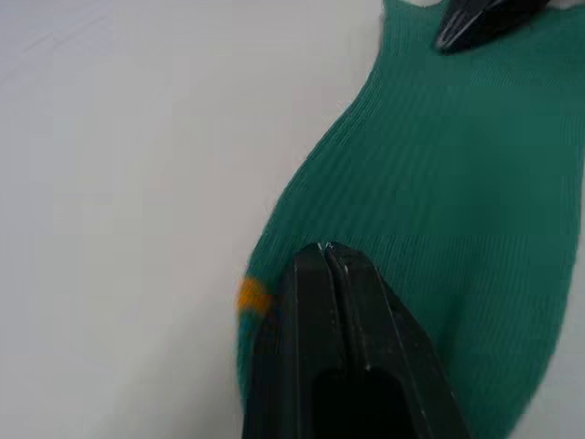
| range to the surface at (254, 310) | 89 mm |
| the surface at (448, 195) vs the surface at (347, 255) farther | the surface at (448, 195) |
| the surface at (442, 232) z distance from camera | 101 mm |
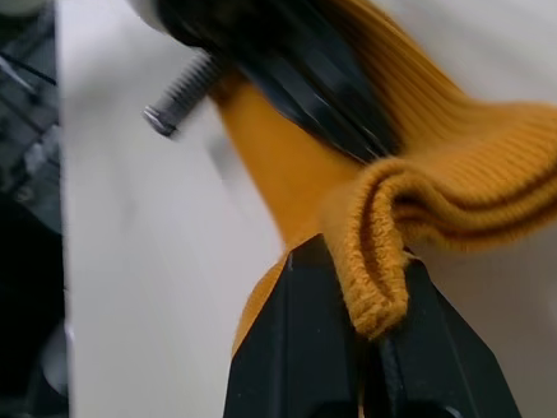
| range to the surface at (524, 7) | 175 mm |
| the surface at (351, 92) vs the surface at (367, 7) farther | the surface at (367, 7) |
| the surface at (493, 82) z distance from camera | 166 mm |
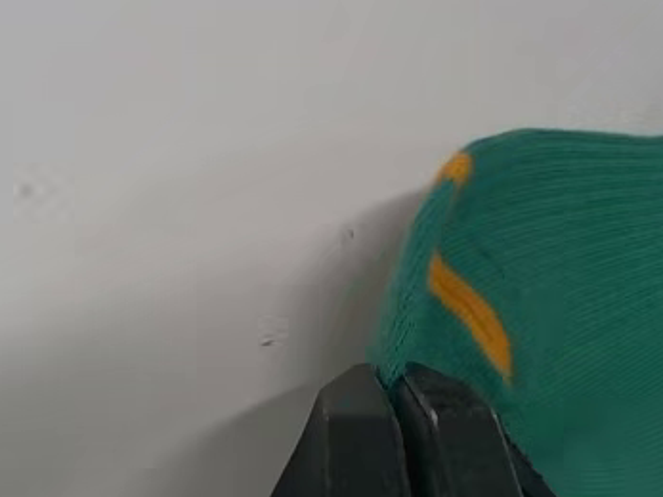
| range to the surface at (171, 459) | 111 mm |
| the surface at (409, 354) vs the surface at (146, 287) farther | the surface at (146, 287) |
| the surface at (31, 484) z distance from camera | 102 mm |
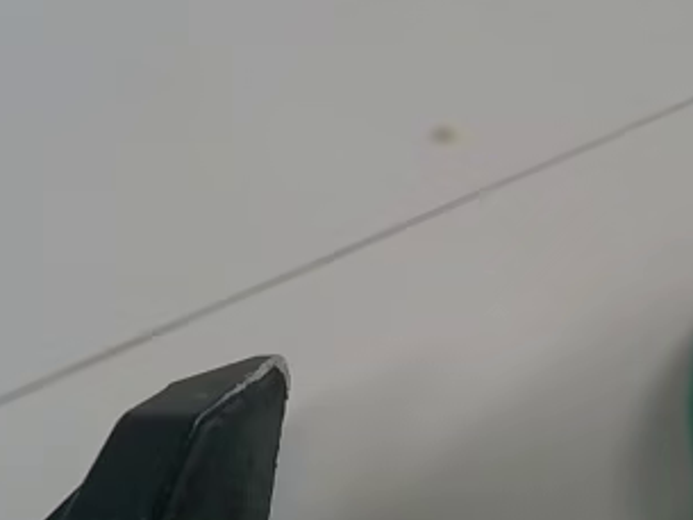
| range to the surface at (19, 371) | 153 mm |
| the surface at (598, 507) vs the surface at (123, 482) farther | the surface at (598, 507) |
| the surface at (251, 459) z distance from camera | 88 mm |
